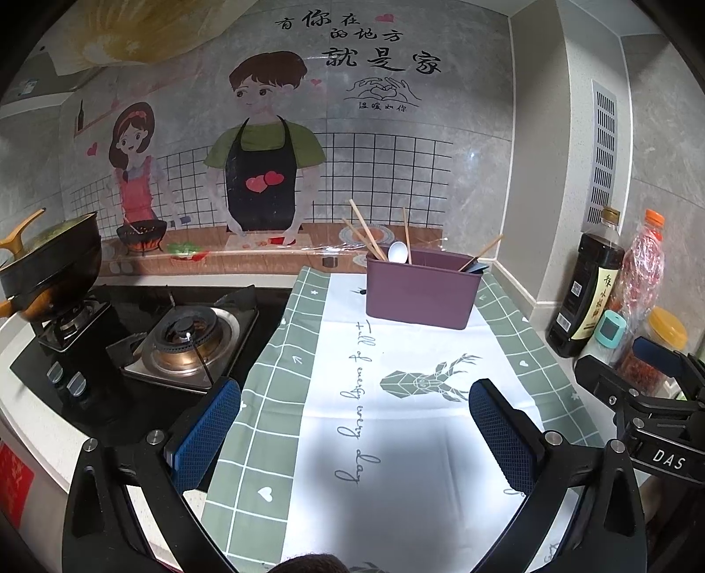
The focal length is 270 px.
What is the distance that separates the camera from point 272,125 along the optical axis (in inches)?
17.88

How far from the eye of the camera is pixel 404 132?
1.513 ft

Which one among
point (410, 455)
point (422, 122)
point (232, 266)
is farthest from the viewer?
point (232, 266)

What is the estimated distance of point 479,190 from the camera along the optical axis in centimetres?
51.3

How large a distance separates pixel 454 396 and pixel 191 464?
1.059 feet

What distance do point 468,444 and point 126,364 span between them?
0.492 metres

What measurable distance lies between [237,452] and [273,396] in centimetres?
8.8

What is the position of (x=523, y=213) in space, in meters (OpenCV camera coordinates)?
(0.348, -0.173, 0.458)

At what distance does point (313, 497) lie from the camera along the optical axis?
0.666 ft

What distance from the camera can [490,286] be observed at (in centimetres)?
53.6

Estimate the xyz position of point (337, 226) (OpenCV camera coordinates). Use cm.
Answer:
(-3.5, -15.3, 56.7)

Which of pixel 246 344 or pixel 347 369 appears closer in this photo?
pixel 347 369

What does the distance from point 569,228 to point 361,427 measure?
0.454 meters

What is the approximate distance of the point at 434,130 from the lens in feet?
1.494

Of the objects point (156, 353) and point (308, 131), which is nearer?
point (156, 353)

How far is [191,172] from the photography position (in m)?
0.495

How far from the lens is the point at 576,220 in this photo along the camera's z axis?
0.339 meters
